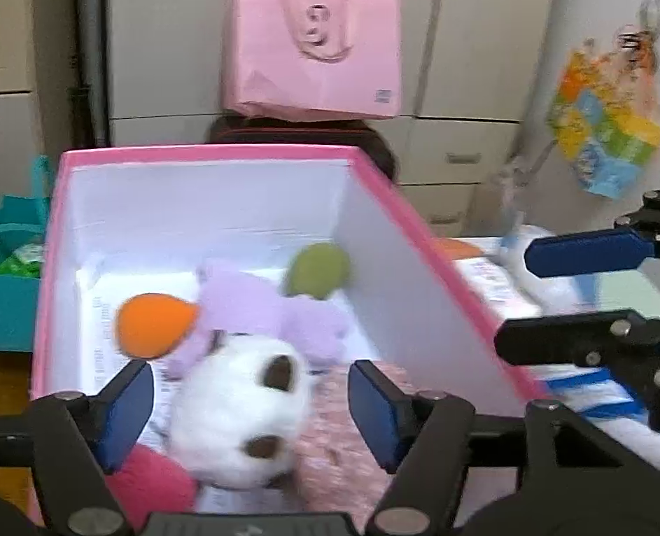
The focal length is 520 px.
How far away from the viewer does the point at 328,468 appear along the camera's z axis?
229 mm

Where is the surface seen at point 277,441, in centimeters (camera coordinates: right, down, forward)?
(-2.3, 8.1, 23.4)

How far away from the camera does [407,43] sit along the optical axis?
1.078 m

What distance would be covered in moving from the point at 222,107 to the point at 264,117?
135 mm

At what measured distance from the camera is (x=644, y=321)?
0.465 feet

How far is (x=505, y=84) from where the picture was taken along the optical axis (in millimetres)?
1232

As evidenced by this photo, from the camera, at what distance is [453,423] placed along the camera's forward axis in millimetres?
96

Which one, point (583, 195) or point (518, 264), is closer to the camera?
point (518, 264)

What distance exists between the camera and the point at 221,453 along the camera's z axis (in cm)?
23.0

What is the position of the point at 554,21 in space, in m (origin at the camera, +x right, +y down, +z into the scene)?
(0.605, -0.618, 1.153)

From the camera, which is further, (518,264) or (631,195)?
(631,195)

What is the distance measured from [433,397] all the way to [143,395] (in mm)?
74

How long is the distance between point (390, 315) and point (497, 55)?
3.504 feet

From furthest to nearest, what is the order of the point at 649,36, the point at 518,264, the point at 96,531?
the point at 649,36 > the point at 518,264 > the point at 96,531

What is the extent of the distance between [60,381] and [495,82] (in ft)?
4.130

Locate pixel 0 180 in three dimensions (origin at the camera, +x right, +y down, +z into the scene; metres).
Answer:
(-0.772, -0.207, 1.044)

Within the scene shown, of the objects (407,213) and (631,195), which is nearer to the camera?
(407,213)

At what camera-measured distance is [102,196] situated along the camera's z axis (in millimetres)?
325

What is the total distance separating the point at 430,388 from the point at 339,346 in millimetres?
69

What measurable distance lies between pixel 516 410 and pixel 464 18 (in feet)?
3.562

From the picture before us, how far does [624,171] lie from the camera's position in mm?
929

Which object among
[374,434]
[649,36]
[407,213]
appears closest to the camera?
[374,434]

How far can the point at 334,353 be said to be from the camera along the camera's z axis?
0.331 m
